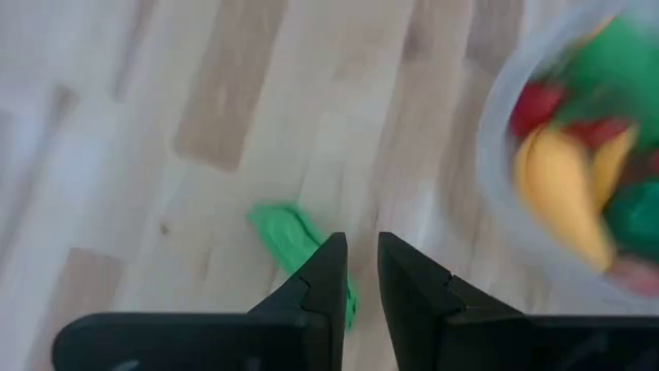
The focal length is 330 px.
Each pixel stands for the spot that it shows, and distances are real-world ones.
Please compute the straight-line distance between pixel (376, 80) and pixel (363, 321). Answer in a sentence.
Between pixel (376, 80) and pixel (363, 321), the distance is 0.163 metres.
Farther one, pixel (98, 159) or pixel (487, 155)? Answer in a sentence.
Checking pixel (98, 159) against pixel (487, 155), the farther from the camera turns out to be pixel (98, 159).
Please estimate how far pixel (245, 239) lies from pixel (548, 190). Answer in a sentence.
The distance of pixel (245, 239) from pixel (548, 190) is about 0.187 metres.
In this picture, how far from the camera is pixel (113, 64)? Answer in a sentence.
The distance between the lens and pixel (113, 64) is 0.233 metres.
